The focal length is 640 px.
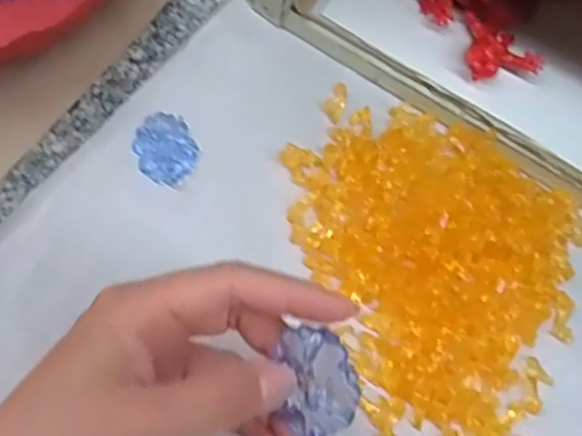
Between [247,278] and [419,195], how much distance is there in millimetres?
141

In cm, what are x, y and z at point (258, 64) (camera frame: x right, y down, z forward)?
(-1.8, -8.5, 34.8)

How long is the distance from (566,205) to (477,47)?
0.290ft

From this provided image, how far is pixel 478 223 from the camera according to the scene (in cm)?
31.5

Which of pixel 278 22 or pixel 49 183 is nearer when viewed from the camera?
pixel 49 183

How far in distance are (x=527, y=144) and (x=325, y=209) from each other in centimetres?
10.6

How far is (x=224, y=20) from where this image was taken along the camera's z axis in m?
0.352

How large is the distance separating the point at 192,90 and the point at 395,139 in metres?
0.108

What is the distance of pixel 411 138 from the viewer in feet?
1.102

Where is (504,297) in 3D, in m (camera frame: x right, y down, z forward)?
(0.095, 0.035, 0.306)

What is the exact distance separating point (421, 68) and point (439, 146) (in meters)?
0.041

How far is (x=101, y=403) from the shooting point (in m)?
0.192

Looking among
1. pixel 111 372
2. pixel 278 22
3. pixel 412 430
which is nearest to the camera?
pixel 111 372

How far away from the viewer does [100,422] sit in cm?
19.1

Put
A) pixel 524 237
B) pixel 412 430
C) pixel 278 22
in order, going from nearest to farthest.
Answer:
pixel 412 430 < pixel 524 237 < pixel 278 22

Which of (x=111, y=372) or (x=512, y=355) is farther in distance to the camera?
(x=512, y=355)

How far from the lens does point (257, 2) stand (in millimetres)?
353

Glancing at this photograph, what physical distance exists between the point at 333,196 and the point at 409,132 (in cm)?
5.5

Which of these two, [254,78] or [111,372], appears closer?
[111,372]

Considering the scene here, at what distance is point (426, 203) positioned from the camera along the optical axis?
12.66 inches

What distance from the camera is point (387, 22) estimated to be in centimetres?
34.7

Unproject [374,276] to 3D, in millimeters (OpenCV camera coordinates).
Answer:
(38, 27, 307)

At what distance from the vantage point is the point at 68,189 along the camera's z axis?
0.301m
